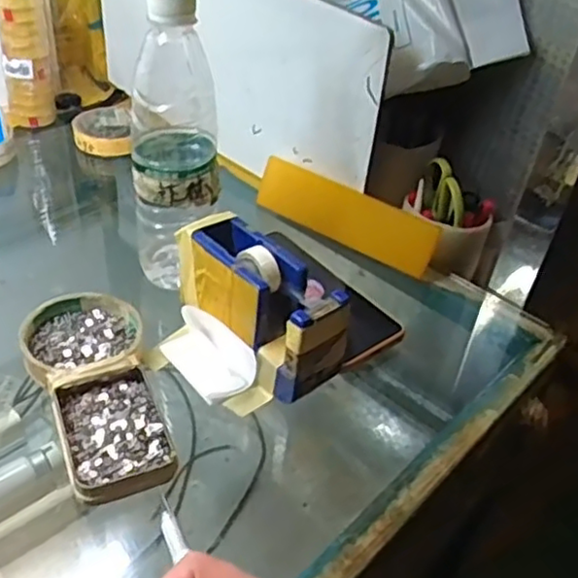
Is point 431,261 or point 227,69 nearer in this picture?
point 431,261

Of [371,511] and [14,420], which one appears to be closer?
[371,511]

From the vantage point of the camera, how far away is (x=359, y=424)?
2.213ft

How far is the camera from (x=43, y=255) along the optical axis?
86.4cm

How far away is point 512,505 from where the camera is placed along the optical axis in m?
1.20

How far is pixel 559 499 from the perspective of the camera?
1232 millimetres

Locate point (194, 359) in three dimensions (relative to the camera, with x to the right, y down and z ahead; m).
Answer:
(-0.069, 0.052, 0.481)

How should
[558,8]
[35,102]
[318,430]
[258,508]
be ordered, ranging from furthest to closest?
[35,102] > [318,430] > [258,508] > [558,8]

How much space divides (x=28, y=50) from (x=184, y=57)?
1.129 ft

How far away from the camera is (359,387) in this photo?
2.330ft

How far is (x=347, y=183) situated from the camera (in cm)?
62.8

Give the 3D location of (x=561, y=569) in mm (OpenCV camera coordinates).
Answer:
(506, 522, 1229)

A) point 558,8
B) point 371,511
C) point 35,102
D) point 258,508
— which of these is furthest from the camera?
point 35,102

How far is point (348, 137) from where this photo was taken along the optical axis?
60.0cm

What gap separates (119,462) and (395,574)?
86.3 centimetres

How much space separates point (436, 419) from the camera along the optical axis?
0.68 meters

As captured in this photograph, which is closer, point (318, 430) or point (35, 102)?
point (318, 430)

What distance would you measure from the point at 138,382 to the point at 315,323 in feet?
0.43

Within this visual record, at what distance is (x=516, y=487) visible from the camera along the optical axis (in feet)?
3.96

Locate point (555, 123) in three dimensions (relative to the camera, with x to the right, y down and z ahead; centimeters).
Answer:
(19.8, -12.3, 49.2)

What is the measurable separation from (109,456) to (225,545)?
0.22 m

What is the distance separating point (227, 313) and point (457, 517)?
87.5 cm

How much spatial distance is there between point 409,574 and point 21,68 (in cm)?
97.0
